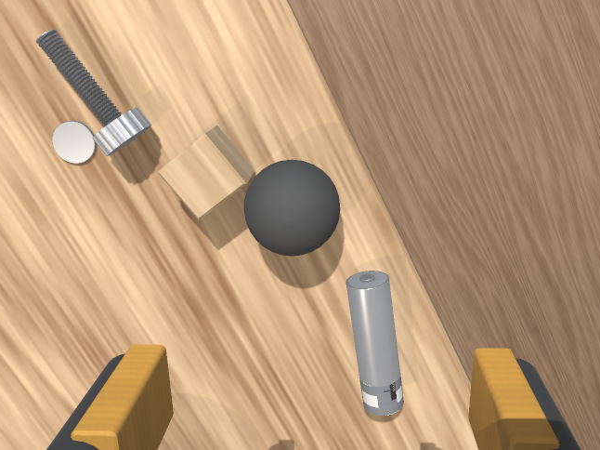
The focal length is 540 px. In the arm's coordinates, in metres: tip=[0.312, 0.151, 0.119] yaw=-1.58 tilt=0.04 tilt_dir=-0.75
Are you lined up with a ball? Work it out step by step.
Ball: at (292, 207)
Going straight down, the gripper lands at: (324, 217)
Error right in the image ≈ -0.012 m
Error up in the image ≈ 0.006 m
Image right, in the arm's axes = (cos(yaw), sin(yaw)) = (cos(-1.58), sin(-1.58)) = (-0.009, -1.000)
Image up, in the arm's axes = (-sin(yaw), cos(yaw)) = (1.000, -0.009)
Move = error right * image right + error up * image up = -0.012 * (-0.009, -1.000) + 0.006 * (1.000, -0.009) = (0.006, 0.012) m
Target = tip + move = (0.312, 0.151) + (0.006, 0.012) = (0.318, 0.163) m
Length of the move = sqrt(0.006^2 + 0.012^2) = 0.013 m
Lined up (within 0.02 m)? 0.013 < 0.02, so yes
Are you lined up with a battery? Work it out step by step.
Battery: at (375, 341)
Going straight down, the gripper lands at: (324, 217)
Error right in the image ≈ 0.025 m
Error up in the image ≈ -0.068 m
Image right, in the arm's axes = (cos(yaw), sin(yaw)) = (cos(-1.58), sin(-1.58)) = (-0.009, -1.000)
Image up, in the arm's axes = (-sin(yaw), cos(yaw)) = (1.000, -0.009)
Move = error right * image right + error up * image up = 0.025 * (-0.009, -1.000) + (-0.068) * (1.000, -0.009) = (-0.068, -0.024) m
Target = tip + move = (0.312, 0.151) + (-0.068, -0.024) = (0.244, 0.127) m
Length of the move = sqrt((-0.068)^2 + (-0.024)^2) = 0.072 m
Lined up (within 0.02 m)? 0.072 >= 0.02, so no
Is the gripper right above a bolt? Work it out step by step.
Bolt: at (94, 97)
Going straight down, the gripper lands at: (324, 217)
Error right in the image ≈ -0.098 m
Error up in the image ≈ 0.049 m
Image right, in the arm's axes = (cos(yaw), sin(yaw)) = (cos(-1.58), sin(-1.58)) = (-0.009, -1.000)
Image up, in the arm's axes = (-sin(yaw), cos(yaw)) = (1.000, -0.009)
Move = error right * image right + error up * image up = -0.098 * (-0.009, -1.000) + 0.049 * (1.000, -0.009) = (0.050, 0.098) m
Target = tip + move = (0.312, 0.151) + (0.050, 0.098) = (0.362, 0.249) m
Length of the move = sqrt(0.050^2 + 0.098^2) = 0.110 m
Lined up (within 0.02 m)? 0.110 >= 0.02, so no
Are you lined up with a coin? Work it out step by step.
Coin: at (73, 141)
Going straight down, the gripper lands at: (324, 217)
Error right in the image ≈ -0.117 m
Error up in the image ≈ 0.027 m
Image right, in the arm's axes = (cos(yaw), sin(yaw)) = (cos(-1.58), sin(-1.58)) = (-0.009, -1.000)
Image up, in the arm's axes = (-sin(yaw), cos(yaw)) = (1.000, -0.009)
Move = error right * image right + error up * image up = -0.117 * (-0.009, -1.000) + 0.027 * (1.000, -0.009) = (0.028, 0.117) m
Target = tip + move = (0.312, 0.151) + (0.028, 0.117) = (0.340, 0.268) m
Length of the move = sqrt(0.028^2 + 0.117^2) = 0.120 m
Lined up (within 0.02 m)? 0.120 >= 0.02, so no
